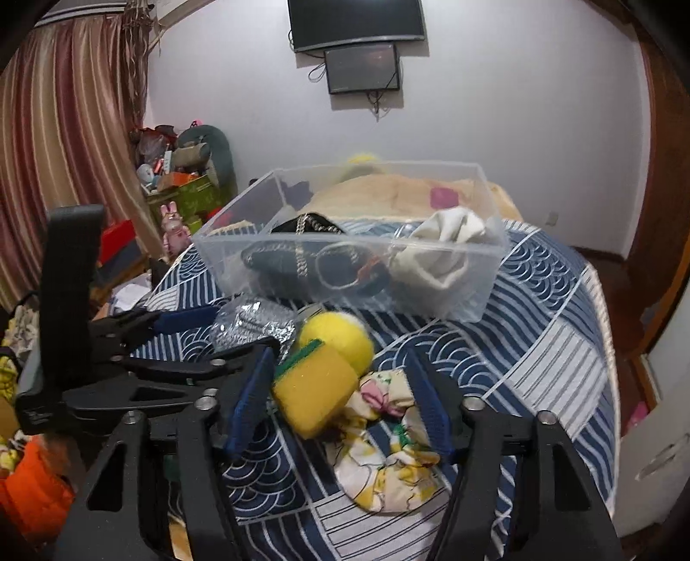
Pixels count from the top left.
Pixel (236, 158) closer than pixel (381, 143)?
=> no
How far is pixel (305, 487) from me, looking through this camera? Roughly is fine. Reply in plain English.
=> The distance from the camera to pixel (305, 487) comes out to 13 cm.
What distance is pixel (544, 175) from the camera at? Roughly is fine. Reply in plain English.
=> Along the camera's viewing axis, pixel (544, 175) is 118 cm out.
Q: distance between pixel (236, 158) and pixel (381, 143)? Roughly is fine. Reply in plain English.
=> The 3D distance between pixel (236, 158) and pixel (381, 143) comes to 99 cm.
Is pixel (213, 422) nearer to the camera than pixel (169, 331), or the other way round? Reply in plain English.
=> Between pixel (169, 331) and pixel (213, 422), the one more in the foreground is pixel (213, 422).
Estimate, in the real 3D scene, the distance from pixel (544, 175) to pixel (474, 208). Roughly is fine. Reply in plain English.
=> The 3D distance between pixel (544, 175) and pixel (474, 208) comes to 159 cm.
